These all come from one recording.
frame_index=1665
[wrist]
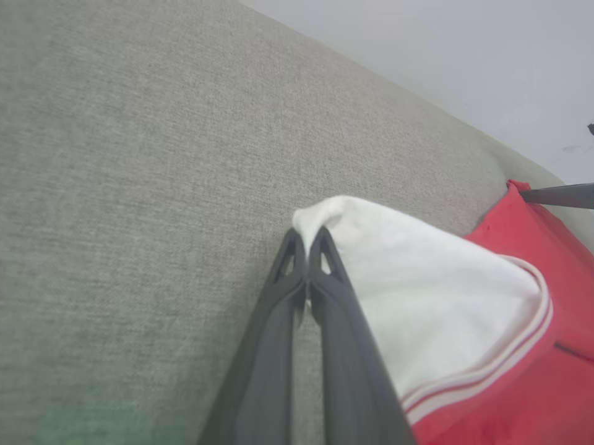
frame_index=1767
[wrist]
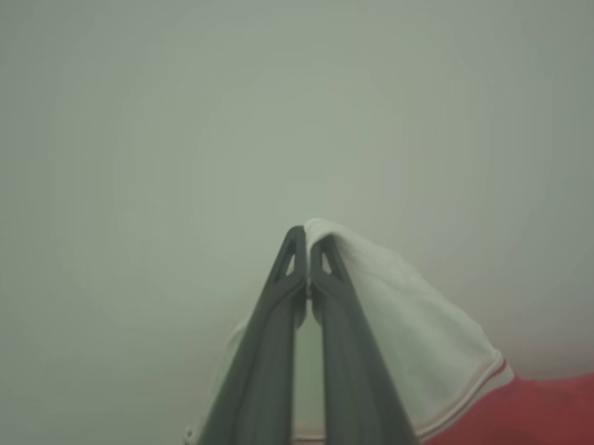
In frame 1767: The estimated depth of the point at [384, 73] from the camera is twenty centimetres.
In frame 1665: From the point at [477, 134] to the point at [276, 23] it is twenty-nine centimetres.
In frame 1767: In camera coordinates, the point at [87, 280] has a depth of twenty-one centimetres.
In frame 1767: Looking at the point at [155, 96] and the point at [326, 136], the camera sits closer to the point at [326, 136].
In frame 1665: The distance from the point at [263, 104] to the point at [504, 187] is twenty-seven centimetres.
